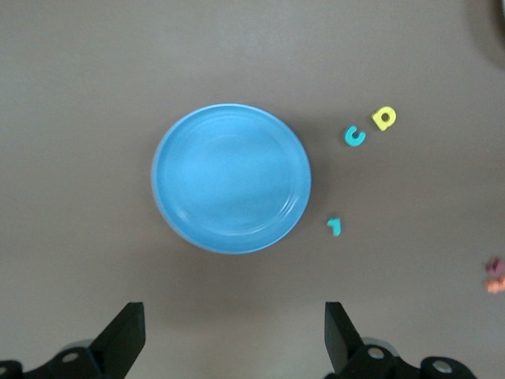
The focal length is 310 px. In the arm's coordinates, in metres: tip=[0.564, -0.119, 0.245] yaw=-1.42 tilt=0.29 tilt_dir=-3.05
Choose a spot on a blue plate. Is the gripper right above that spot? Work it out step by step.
Blue plate: pixel (230, 178)
Spot straight below the gripper: (249, 169)
Gap right in the image ≈ -0.025 m
Gap up in the image ≈ -0.010 m
Image right, in the arm's axes = (cos(yaw), sin(yaw)) = (cos(-1.42), sin(-1.42)) = (0.150, -0.989)
Image up, in the arm's axes = (-sin(yaw), cos(yaw)) = (0.989, 0.150)
Move = gap right × image right + gap up × image up = -0.025 × (0.150, -0.989) + (-0.010) × (0.989, 0.150) = (-0.014, 0.023) m
New position = tip + move = (0.564, -0.119) + (-0.014, 0.023) = (0.550, -0.096) m
Length of the move = √((-0.014)² + 0.023²) = 0.027 m
Lined up (within 0.02 m)? 0.027 ≥ 0.02, so no
